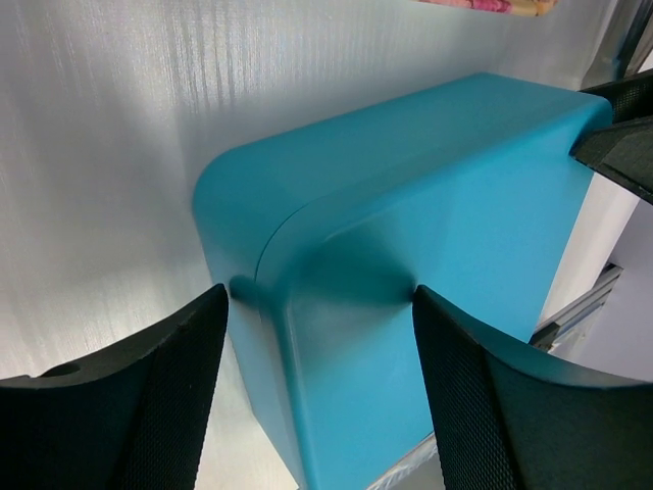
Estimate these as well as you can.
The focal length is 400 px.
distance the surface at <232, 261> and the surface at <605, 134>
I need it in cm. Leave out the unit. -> 15.5
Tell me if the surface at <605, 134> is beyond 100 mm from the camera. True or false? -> true
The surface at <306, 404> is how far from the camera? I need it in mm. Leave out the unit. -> 138
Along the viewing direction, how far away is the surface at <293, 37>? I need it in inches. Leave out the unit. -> 5.5
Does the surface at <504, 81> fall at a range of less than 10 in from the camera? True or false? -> true
